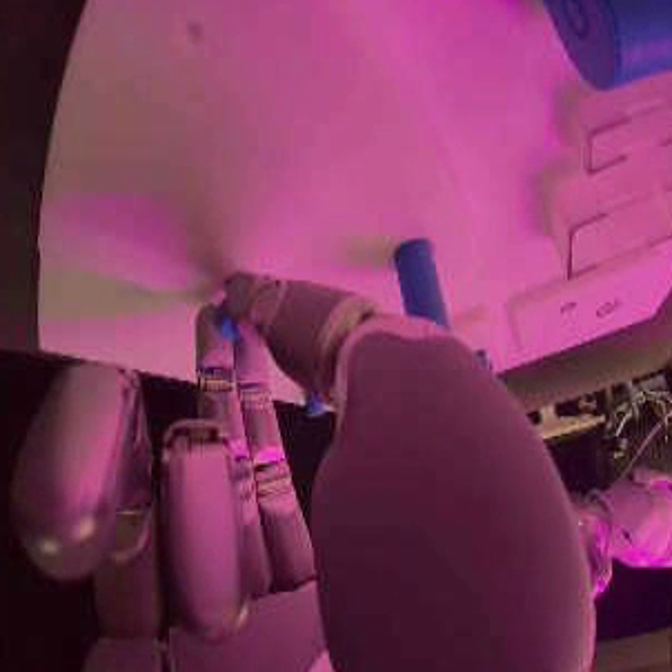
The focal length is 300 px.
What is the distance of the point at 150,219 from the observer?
0.091m

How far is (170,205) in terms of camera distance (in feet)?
0.294

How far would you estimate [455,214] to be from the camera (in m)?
0.119

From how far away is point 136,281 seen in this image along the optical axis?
11.1 cm

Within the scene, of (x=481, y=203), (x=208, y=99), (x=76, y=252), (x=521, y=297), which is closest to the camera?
(x=208, y=99)

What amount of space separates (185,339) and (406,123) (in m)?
0.138

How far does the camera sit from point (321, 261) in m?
0.130

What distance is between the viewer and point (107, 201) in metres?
0.079

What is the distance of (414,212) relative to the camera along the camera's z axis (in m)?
0.116

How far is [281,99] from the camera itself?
2.88 inches

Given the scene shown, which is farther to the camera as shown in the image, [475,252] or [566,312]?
[566,312]

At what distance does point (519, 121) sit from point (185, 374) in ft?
0.695

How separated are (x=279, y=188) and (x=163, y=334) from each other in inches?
3.87

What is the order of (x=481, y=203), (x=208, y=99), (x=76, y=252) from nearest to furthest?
(x=208, y=99), (x=76, y=252), (x=481, y=203)

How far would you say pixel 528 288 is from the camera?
0.173m

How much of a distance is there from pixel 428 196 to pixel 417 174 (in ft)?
0.036

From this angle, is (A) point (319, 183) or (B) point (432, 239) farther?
(B) point (432, 239)

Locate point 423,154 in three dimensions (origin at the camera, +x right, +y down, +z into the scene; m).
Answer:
(0.029, -0.049, 0.095)

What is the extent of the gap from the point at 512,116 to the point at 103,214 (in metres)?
0.136

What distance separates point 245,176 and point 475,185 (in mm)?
82

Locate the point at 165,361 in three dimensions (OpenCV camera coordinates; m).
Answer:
(-0.107, 0.010, 0.174)

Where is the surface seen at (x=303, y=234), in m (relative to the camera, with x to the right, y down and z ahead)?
(-0.012, -0.031, 0.116)

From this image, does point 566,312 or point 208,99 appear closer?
point 208,99
